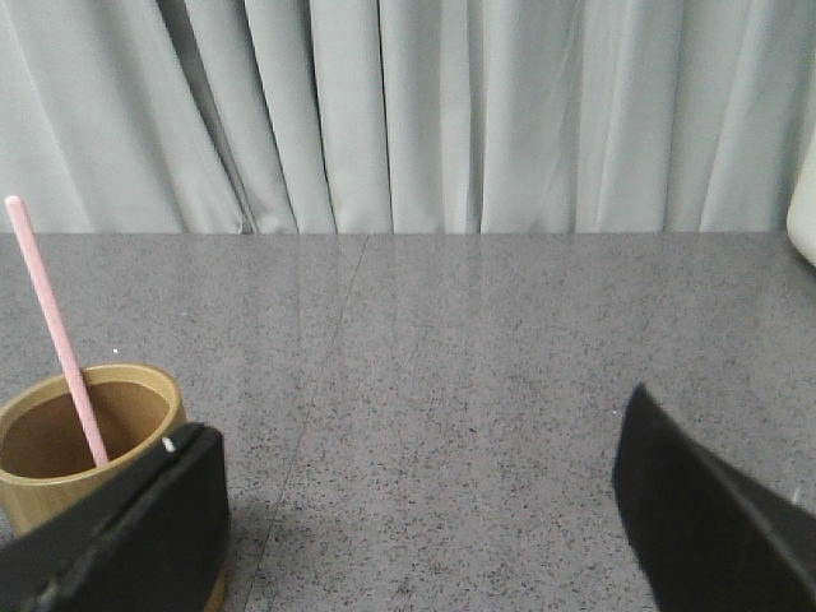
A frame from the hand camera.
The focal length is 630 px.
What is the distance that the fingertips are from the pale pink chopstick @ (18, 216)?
26.2 cm
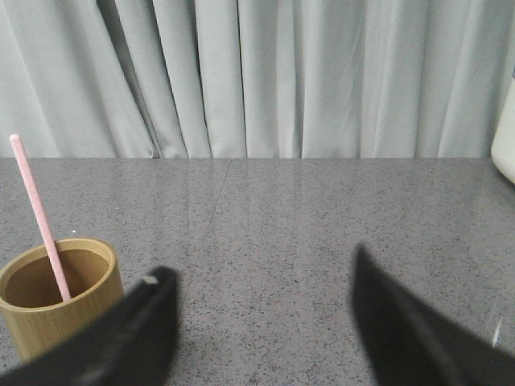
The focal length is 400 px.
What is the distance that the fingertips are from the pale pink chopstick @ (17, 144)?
26.3 cm
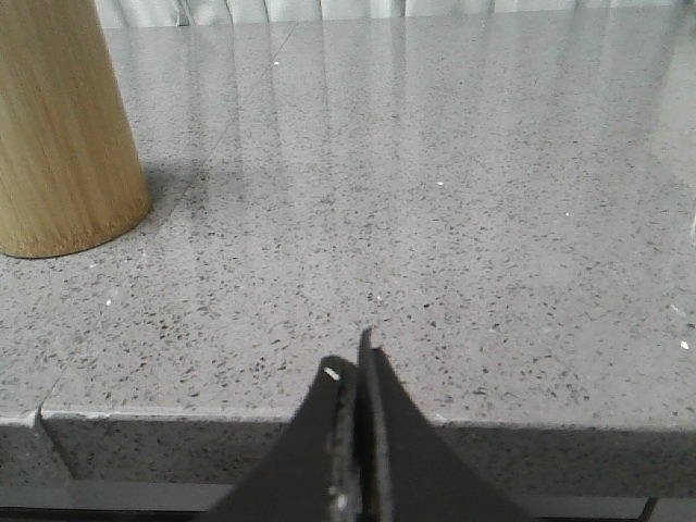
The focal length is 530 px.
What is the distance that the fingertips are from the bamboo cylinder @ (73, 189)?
19.5 cm
